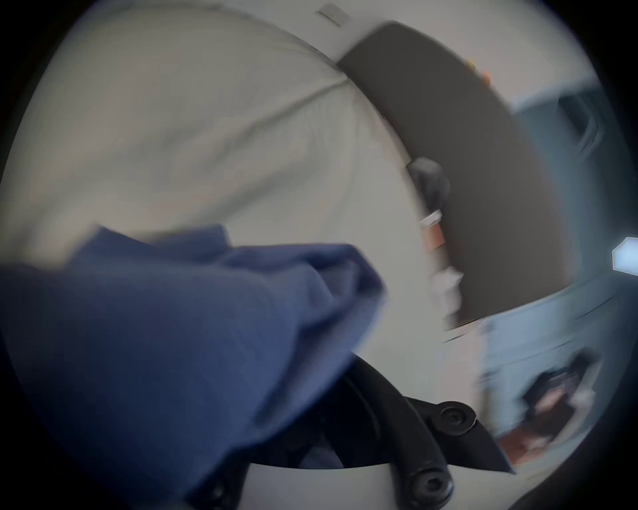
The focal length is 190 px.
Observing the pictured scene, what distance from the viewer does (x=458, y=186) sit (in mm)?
431

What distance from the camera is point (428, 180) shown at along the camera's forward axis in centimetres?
38.5

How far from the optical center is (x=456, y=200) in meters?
0.435

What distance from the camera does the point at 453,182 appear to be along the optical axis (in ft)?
1.443
